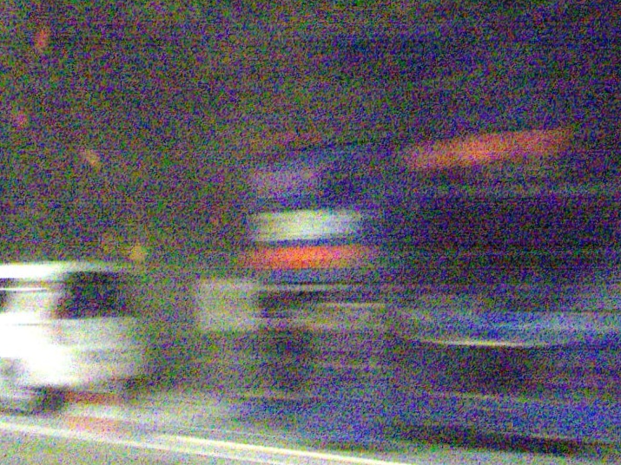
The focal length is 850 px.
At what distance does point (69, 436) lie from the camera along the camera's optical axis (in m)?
8.98

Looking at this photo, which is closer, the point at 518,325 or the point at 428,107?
the point at 518,325

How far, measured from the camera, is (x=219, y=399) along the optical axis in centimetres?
1145

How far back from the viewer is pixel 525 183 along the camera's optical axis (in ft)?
28.0

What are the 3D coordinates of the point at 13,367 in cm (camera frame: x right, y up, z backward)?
(-366, -161, -1060)

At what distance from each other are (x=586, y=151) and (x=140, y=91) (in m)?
6.99

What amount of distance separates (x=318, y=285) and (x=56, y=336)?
12.1 feet

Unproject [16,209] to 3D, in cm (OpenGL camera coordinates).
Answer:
(-531, 39, -1571)

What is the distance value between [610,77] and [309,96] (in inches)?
169

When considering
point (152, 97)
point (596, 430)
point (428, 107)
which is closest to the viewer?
point (596, 430)

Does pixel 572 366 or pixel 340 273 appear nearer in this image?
pixel 572 366

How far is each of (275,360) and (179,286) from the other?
501 centimetres

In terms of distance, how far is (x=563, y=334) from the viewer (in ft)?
23.6

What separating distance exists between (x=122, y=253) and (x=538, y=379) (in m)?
8.28

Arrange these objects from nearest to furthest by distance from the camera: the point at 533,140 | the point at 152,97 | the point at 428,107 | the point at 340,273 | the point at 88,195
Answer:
the point at 533,140 → the point at 340,273 → the point at 428,107 → the point at 152,97 → the point at 88,195

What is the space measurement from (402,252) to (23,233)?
949 centimetres

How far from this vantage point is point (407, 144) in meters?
8.95

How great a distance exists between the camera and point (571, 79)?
8.30 m

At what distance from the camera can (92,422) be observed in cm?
899

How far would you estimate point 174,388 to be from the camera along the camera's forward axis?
42.4ft

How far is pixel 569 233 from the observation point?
909 cm

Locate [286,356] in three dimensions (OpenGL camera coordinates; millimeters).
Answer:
(-253, -1287, -9074)
